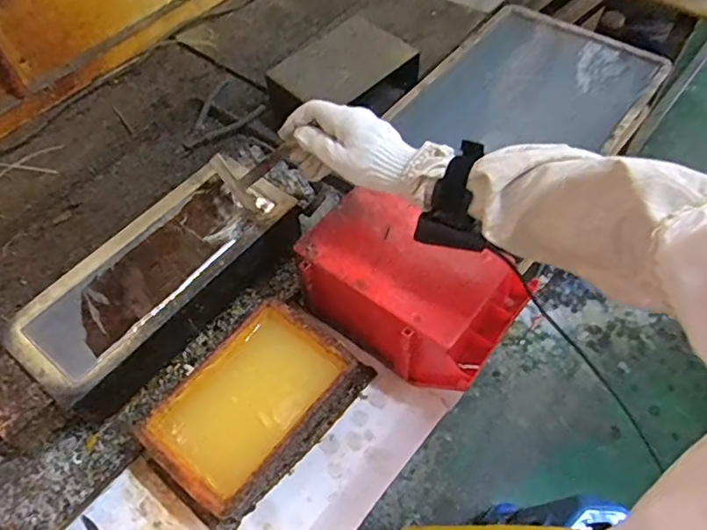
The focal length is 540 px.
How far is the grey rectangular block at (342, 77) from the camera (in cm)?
89.0
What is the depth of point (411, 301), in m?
0.556
